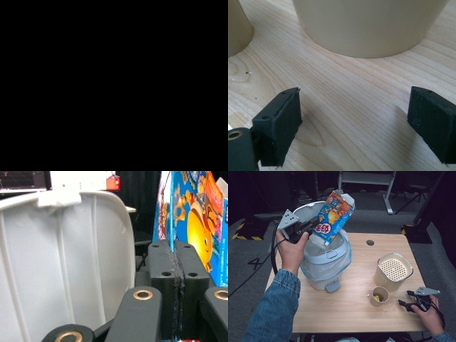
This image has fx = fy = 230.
<question>Which of the spot at <31, 242> and the spot at <120, 250> is the camera farther from?</question>
<answer>The spot at <120, 250></answer>
<question>Is it the spot at <56, 182> or the spot at <194, 263> that's farther from the camera?</question>
<answer>The spot at <56, 182></answer>
<question>From the camera's viewpoint, is the spot at <187, 273> closer in than the spot at <35, 263>? Yes or no?</question>
<answer>Yes</answer>
<question>what is distance of the spot at <7, 263> to the camera
Round it.</question>
<answer>4 inches</answer>
<question>Give me the direct distance from the spot at <35, 263> to the spot at <194, 263>. Round it.</question>
<answer>3 inches</answer>
<question>Please determine how far apart the spot at <120, 250> and the spot at <7, 263> are. Round it.</question>
<answer>4 inches</answer>
